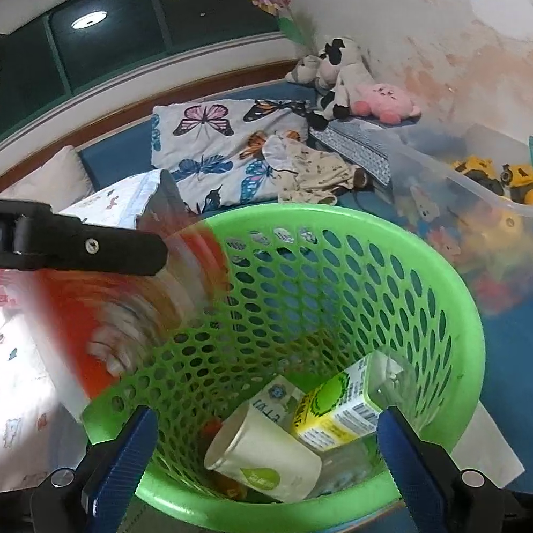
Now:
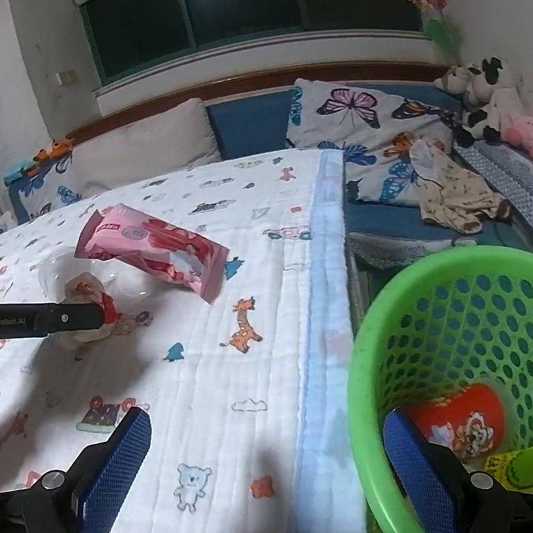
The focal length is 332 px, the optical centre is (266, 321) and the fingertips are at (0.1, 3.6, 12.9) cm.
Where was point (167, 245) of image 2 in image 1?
[2, 282]
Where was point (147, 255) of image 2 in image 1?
out of view
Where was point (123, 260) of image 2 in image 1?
out of view
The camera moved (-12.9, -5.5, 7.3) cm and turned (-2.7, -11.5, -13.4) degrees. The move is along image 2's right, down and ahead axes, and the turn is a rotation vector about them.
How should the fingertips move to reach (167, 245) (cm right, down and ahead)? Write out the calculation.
Match in image 1: (2, 282)
Lens distortion: too large to triangulate
Depth by eye ≈ 24.2 cm
Right of the camera ≈ -7.6 cm
Down from the camera ≈ -5.9 cm
From the fingertips = (right, down, depth) - fingertips = (-7.6, -5.9, 24.2) - (0.1, 3.6, 12.9) = (-7.7, -9.5, 11.3) cm
Between the fingers? no
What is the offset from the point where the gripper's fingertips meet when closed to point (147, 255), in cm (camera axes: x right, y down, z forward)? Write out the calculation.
Match in image 1: out of view, so can't triangulate
Depth by eye ≈ 23.4 cm
Right of the camera ≈ -9.0 cm
Down from the camera ≈ -5.0 cm
From the fingertips = (right, down, depth) - fingertips = (-9.0, -5.0, 23.4) - (0.1, 3.6, 12.9) = (-9.1, -8.6, 10.5) cm
Between the fingers? no
